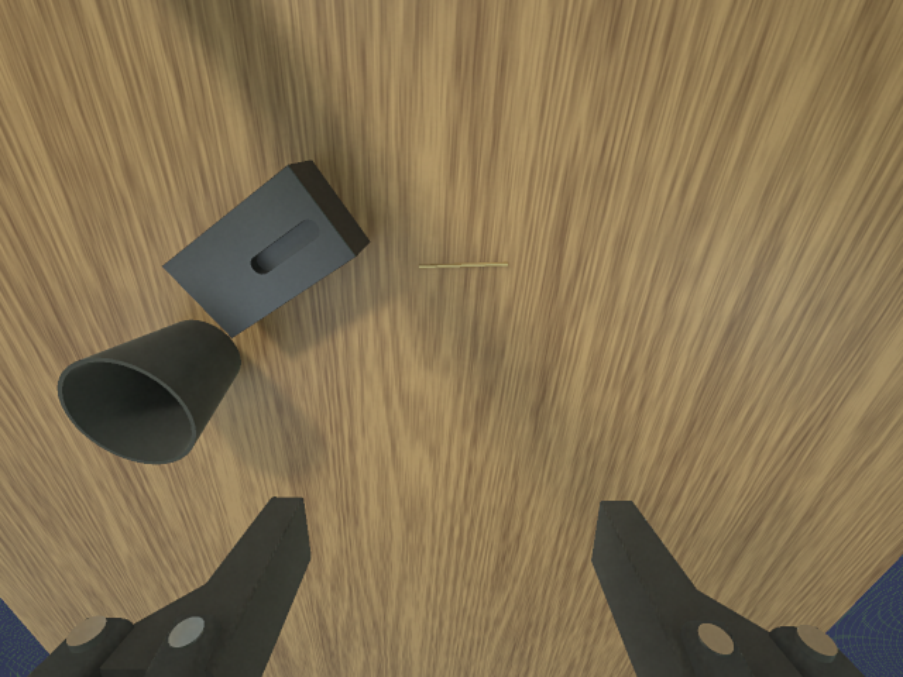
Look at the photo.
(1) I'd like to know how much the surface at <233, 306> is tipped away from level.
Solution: 0°
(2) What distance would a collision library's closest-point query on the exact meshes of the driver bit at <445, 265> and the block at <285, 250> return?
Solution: 3.8 cm
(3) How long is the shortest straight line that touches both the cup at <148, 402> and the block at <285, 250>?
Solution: 2.8 cm
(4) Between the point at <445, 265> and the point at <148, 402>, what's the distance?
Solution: 26.3 cm
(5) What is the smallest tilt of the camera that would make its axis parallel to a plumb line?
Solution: 29°
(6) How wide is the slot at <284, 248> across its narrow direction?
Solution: 1.3 cm
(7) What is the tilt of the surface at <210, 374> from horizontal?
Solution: 81°
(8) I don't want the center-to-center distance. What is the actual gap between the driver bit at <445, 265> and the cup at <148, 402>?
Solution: 17.3 cm
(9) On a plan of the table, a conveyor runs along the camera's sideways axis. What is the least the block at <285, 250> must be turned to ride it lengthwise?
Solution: 32°
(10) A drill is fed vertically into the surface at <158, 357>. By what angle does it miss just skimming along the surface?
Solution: 9°
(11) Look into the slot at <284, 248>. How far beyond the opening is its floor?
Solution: 0.8 cm
